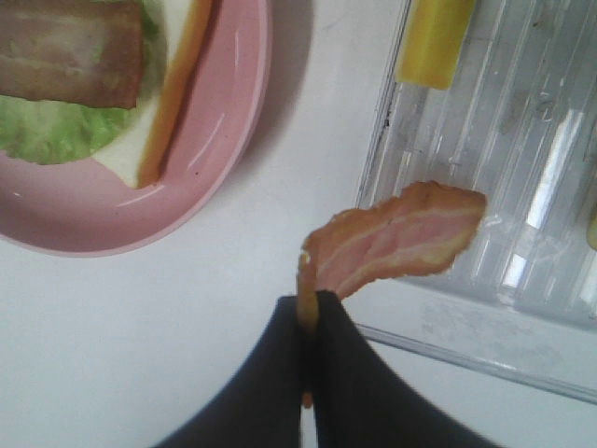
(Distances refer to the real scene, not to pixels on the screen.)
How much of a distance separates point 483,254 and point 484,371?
5.7cm

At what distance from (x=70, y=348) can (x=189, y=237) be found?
0.109 m

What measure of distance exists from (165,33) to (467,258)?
0.549 feet

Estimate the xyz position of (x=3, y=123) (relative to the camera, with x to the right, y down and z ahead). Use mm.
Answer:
(-137, -38, 218)

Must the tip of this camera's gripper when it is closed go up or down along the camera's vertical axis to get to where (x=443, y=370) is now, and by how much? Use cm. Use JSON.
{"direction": "down", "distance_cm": 5.1}

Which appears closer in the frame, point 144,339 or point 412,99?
point 412,99

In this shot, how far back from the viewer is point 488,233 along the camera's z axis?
0.215 m

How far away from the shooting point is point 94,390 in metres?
0.284

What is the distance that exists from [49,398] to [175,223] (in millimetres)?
172

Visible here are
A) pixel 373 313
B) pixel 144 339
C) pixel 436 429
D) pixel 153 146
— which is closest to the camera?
pixel 436 429

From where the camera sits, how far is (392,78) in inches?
8.08

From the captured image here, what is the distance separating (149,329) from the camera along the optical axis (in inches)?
10.46

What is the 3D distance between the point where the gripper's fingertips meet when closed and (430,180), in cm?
11.7

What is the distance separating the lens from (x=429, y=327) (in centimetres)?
23.3

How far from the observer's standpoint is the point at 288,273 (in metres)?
0.241

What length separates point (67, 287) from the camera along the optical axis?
269 mm

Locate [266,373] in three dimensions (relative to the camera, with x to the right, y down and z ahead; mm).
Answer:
(-6, 29, 81)

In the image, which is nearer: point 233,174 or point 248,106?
point 248,106

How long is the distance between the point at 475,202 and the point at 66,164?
0.200 m

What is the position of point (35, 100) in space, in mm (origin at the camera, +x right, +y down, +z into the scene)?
(-118, -48, 211)

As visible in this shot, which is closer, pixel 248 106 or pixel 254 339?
pixel 248 106

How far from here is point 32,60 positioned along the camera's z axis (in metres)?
0.204

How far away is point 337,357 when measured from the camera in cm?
8.6

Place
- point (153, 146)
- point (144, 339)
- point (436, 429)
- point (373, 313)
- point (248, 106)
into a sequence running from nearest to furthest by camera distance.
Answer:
point (436, 429) < point (248, 106) < point (153, 146) < point (373, 313) < point (144, 339)

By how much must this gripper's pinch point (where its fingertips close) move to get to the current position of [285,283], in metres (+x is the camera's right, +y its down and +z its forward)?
(-0.007, 0.009, 0.122)

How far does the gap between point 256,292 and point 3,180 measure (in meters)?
0.144

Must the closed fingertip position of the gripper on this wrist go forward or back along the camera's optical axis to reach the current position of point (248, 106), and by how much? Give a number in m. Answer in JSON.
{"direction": "forward", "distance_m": 0.070}
